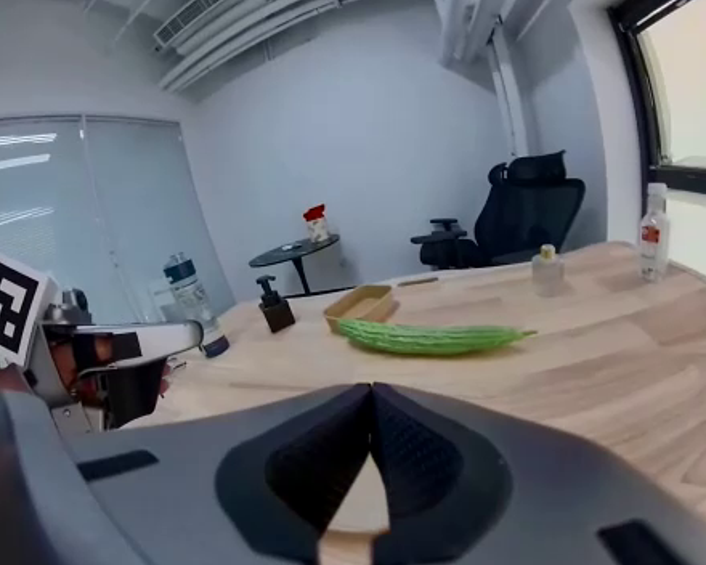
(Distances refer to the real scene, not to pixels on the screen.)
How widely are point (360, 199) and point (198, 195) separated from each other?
6.168 ft

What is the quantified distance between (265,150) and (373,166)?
1.10 m

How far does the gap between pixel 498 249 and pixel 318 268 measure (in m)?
1.75

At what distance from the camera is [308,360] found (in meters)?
0.46

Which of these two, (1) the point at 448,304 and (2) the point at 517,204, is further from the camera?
(2) the point at 517,204

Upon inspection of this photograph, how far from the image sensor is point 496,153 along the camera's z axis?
163.8cm

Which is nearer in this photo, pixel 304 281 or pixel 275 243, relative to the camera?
pixel 304 281

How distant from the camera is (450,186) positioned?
6.088 ft

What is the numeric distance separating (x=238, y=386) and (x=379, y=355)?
0.899 feet

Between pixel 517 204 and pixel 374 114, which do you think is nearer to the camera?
pixel 517 204

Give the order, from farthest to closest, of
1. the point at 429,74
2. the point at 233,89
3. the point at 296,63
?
the point at 233,89 → the point at 296,63 → the point at 429,74

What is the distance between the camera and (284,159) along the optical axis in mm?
2140

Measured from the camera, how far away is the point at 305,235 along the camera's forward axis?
2.35 metres

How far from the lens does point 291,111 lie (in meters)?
1.96

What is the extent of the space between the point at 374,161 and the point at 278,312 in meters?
1.80

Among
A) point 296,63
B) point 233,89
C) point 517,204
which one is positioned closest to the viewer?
point 517,204

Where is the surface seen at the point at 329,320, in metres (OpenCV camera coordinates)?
(-0.050, 0.080, 0.513)

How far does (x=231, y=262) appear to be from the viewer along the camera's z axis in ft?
8.78

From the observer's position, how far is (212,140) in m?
2.24

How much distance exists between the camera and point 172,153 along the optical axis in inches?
80.67

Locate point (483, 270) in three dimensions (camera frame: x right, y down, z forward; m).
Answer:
(0.363, -0.030, 0.620)

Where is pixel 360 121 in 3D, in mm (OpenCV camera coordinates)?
(48, -1404, 1856)

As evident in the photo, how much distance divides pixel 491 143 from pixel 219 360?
7.367 ft
